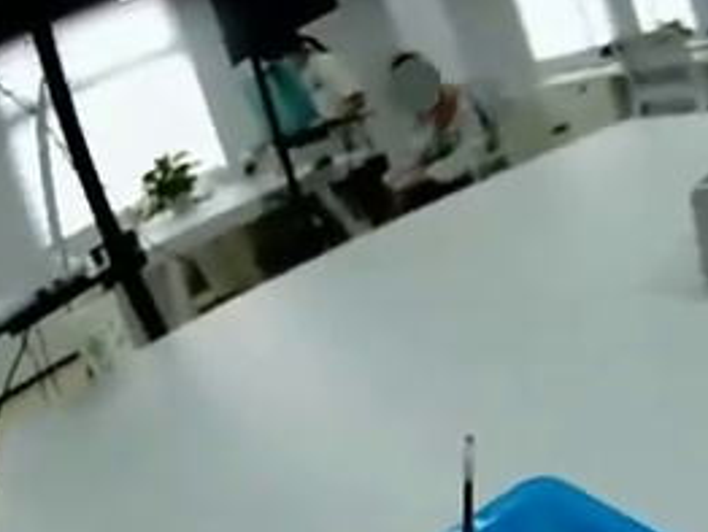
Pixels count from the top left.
Prompt: i need the depth for the spot at pixel 22,125
A) 18.4ft
B) 28.6ft
C) 11.9ft
Response: C)

Prompt: Of the two, the spot at pixel 144,387 and the spot at pixel 652,14, which one is farther back?
A) the spot at pixel 144,387
B) the spot at pixel 652,14
Response: B)

Prompt: How far back is the spot at pixel 390,166 relative to the spot at pixel 566,244, as seen by the camera?
A) 26.9ft
B) 6.3ft
C) 16.6ft
D) 10.3ft
Response: B)

